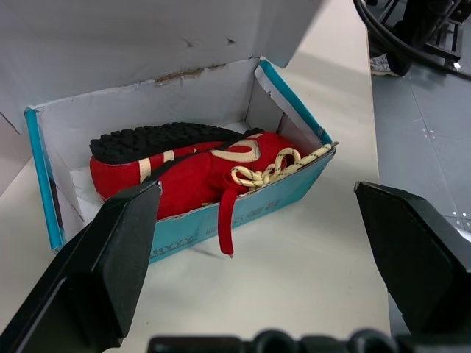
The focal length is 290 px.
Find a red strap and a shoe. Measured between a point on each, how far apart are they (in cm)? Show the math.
Red strap: pixel (228, 200), depth ≈ 19.2 cm
Shoe: pixel (126, 156), depth ≈ 19.4 cm
Offset in the image plane ≈ 7.4 cm
Depth offset = 19.4 − 19.2 = 0.2 cm
Total distance = √(offset in the image plane² + depth offset²) = √(7.4² + 0.2²) = 7.4 cm
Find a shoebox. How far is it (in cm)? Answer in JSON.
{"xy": [133, 65], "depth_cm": 21.3}
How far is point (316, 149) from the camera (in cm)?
22.9
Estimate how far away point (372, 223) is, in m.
0.09
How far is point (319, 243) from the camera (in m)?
0.26
